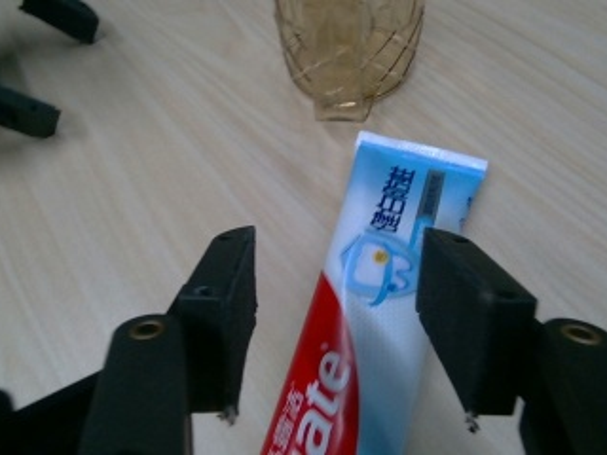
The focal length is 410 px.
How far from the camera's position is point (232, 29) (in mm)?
260

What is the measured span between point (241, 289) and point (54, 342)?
136 millimetres

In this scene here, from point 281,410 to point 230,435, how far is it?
0.026 m

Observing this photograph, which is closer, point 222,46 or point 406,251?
point 406,251

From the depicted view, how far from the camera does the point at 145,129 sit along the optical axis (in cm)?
22.7

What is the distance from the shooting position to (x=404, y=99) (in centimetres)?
21.8

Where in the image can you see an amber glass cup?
[351, 48]

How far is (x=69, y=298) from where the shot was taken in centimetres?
18.2

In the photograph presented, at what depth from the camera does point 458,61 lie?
227mm

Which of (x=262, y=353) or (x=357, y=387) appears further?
(x=262, y=353)

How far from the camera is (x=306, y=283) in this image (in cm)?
17.5

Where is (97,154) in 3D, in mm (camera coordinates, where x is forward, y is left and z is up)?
(222, 112, 40)

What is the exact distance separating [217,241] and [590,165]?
18.0cm

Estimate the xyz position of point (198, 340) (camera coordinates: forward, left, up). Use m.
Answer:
(0.071, 0.018, -0.020)

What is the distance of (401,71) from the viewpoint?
21.4cm

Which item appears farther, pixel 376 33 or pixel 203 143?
pixel 203 143

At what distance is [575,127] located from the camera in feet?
0.650
